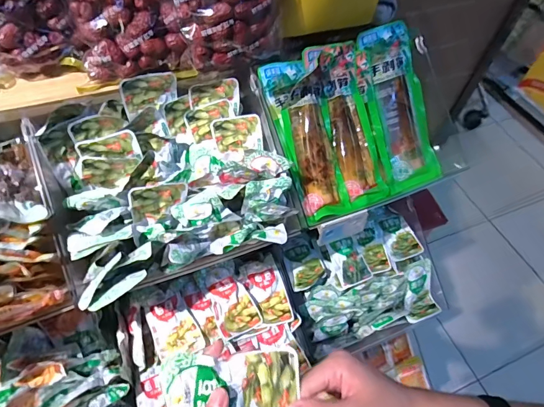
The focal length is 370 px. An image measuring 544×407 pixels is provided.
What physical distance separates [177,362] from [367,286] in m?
0.48

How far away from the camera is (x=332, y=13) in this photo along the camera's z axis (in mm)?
557

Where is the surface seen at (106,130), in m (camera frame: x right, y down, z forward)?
(-0.220, -0.097, 0.491)

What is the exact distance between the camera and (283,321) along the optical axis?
0.62 meters

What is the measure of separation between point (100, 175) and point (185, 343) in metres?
0.29

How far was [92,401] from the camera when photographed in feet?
1.76

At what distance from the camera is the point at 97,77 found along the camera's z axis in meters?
0.50

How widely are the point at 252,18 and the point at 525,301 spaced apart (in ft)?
6.09

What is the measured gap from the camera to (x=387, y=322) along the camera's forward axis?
0.70 meters

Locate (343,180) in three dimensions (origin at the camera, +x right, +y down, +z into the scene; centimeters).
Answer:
(11.1, -3.5, 57.7)

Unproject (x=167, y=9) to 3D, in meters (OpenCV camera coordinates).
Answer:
(-0.134, -0.249, 0.474)

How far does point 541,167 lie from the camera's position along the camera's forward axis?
2.37 metres

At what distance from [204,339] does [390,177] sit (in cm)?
40.3

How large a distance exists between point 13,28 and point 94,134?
14.9 cm

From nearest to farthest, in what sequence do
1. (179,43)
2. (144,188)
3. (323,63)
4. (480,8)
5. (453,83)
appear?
1. (144,188)
2. (179,43)
3. (323,63)
4. (480,8)
5. (453,83)

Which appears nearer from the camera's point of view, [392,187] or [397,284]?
[392,187]

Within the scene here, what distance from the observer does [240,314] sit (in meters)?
0.61

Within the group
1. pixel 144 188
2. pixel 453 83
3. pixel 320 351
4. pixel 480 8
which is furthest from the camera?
pixel 453 83

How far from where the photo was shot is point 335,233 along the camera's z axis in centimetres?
55.3

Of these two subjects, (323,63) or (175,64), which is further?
(323,63)

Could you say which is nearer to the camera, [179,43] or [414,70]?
[179,43]

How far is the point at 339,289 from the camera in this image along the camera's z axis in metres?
0.71

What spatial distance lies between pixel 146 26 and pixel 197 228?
10.43 inches
